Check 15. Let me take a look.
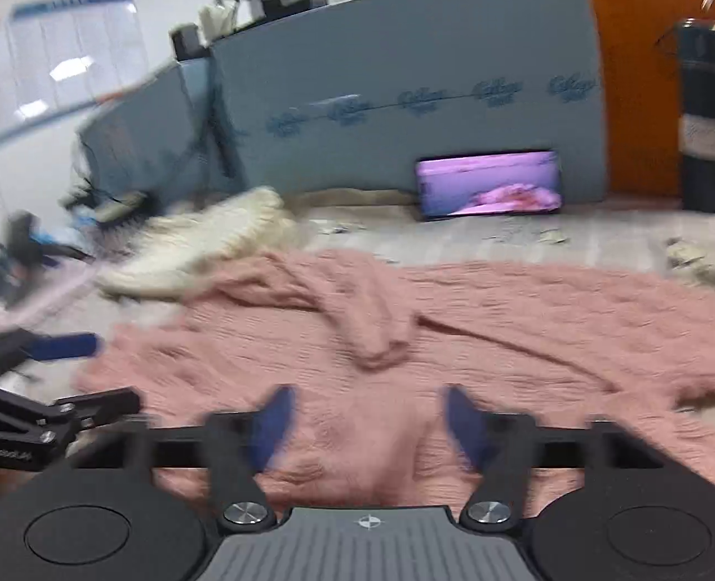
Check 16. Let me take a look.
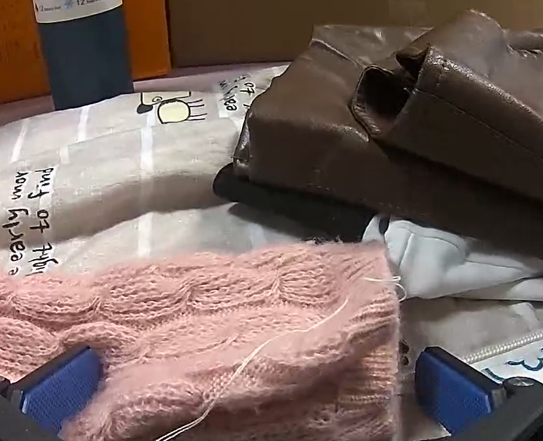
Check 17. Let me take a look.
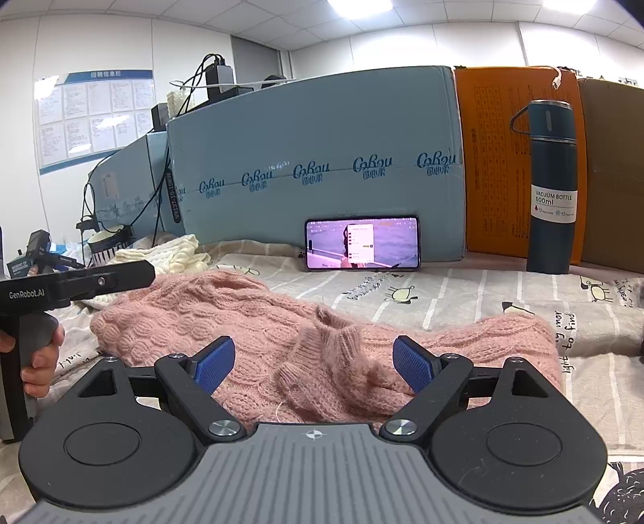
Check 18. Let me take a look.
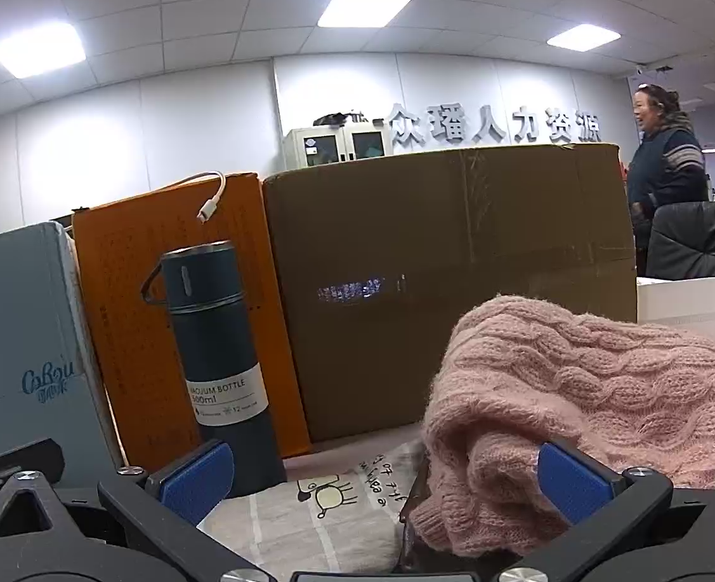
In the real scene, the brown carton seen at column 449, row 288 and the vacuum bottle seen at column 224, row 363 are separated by 23.6 cm, point to point.
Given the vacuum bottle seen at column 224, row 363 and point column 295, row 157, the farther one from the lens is point column 295, row 157.
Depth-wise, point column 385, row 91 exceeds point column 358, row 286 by 357.7 cm.
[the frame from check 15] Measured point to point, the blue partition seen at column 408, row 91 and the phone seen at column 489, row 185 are 13.9 cm apart.
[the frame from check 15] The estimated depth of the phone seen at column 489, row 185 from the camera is 43.5 cm.
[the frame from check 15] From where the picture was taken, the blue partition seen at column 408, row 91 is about 42.5 cm away.
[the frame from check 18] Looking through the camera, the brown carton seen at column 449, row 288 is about 47.3 cm away.
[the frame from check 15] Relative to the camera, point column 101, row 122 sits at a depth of 66.3 cm.
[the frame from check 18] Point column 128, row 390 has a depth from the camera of 42.1 cm.
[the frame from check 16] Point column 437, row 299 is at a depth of 16.8 cm.
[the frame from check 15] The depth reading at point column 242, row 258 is 37.9 cm.
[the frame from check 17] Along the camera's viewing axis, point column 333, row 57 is 339.4 cm out.
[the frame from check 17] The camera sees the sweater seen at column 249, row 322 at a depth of 22.5 cm.
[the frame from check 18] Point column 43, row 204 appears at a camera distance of 322.5 cm.
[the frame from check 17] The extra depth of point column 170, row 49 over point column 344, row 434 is 203.8 cm.
